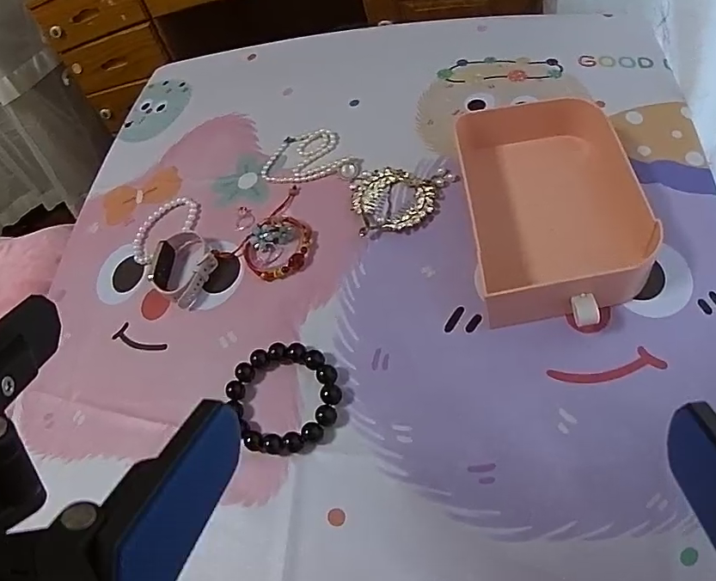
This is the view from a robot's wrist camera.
### distance from camera to the spot at (266, 487)?
Roughly 353 millimetres from the viewpoint.

### how far apart the spot at (379, 269) and the spot at (583, 437)
200 millimetres or so.

### Guess how far the spot at (88, 445) is from the lens.
Estimated at 408 millimetres.

### how far away is the spot at (379, 269) from the camera in this shot
414 millimetres.

### From the spot at (160, 550), how far is the spot at (371, 541)?
They're about 266 millimetres apart.

### What's the distance from my viewpoint to the spot at (583, 437)?
Depth: 310 millimetres.

### How far off is the spot at (160, 550) from whoever took this picture?
The depth is 81 millimetres.

